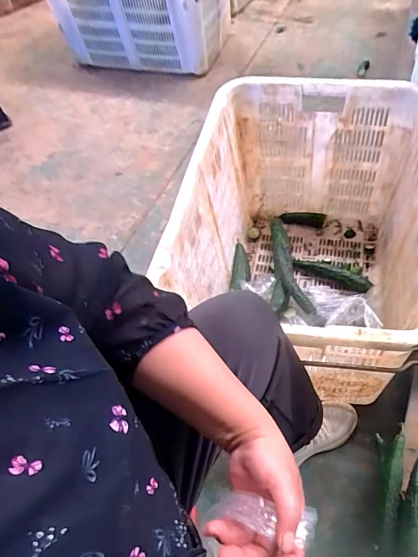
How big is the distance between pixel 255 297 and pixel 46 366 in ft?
0.93

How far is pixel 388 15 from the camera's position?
1.90m

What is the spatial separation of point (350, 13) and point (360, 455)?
6.359 feet

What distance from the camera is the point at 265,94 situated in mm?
984

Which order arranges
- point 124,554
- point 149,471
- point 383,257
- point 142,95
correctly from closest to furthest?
point 124,554 < point 149,471 < point 383,257 < point 142,95

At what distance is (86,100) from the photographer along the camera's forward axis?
1710 millimetres

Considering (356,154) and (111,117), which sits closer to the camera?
(356,154)

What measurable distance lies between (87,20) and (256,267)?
1095mm

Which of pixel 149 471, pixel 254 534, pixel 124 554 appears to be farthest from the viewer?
pixel 254 534

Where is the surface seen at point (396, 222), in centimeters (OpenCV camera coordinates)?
(46.2, -12.5, 93.1)

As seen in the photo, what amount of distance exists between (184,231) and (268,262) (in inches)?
16.27

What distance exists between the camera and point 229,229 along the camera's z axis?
1058 millimetres

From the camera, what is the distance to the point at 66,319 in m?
0.25

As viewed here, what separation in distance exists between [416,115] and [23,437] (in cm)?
98.1

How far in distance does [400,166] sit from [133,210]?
2.559ft

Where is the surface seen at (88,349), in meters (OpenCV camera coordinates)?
(-0.072, 0.048, 0.246)

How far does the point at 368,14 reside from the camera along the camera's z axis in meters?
1.93

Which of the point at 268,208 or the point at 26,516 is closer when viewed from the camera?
the point at 26,516

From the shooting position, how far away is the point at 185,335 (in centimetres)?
36.7

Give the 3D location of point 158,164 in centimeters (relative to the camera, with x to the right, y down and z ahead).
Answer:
(-14.7, -34.3, 141.9)

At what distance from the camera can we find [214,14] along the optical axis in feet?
4.94

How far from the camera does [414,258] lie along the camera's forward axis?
0.70 meters
